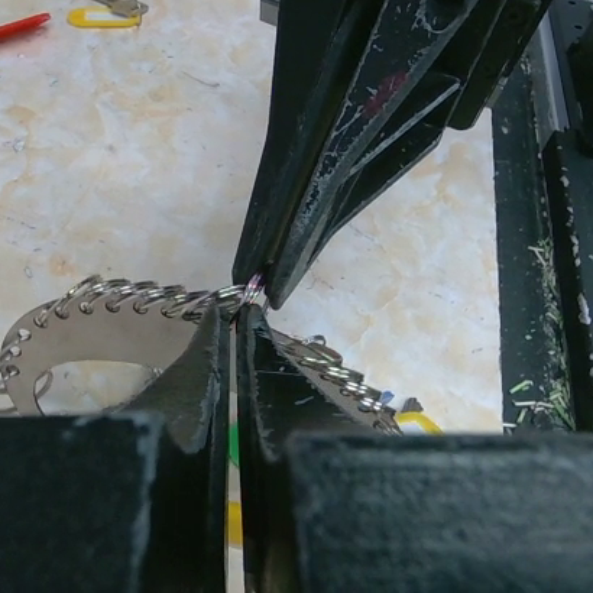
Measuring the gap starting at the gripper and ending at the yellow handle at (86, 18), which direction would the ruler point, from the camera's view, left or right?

left

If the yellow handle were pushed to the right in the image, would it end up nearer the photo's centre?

yes

